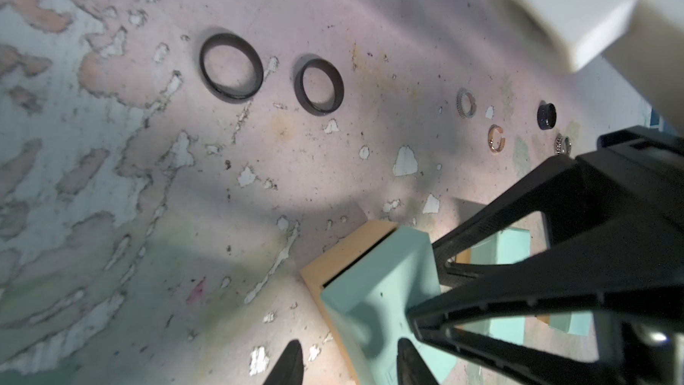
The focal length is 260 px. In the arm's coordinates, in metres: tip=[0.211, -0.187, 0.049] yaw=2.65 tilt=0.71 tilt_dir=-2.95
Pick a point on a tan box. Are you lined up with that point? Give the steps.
Tan box: at (333, 256)
Where the gripper would land if lowered straight down: (307, 304)
Error right in the picture ~ 0.010 m
Error up in the picture ~ 0.022 m
Picture right, in the arm's axes = (cos(yaw), sin(yaw)) = (cos(2.65), sin(2.65)) = (-0.882, 0.472)
Picture up, in the arm's axes = (-sin(yaw), cos(yaw)) = (-0.472, -0.882)
Move = error right * picture right + error up * picture up = 0.010 * (-0.882, 0.472) + 0.022 * (-0.472, -0.882) = (-0.019, -0.015) m
Goal = tip + move = (0.211, -0.187) + (-0.019, -0.015) = (0.192, -0.202) m
Length of the move = sqrt((-0.019)**2 + (-0.015)**2) = 0.024 m
Lined up (within 0.02 m)? 0.024 >= 0.02, so no
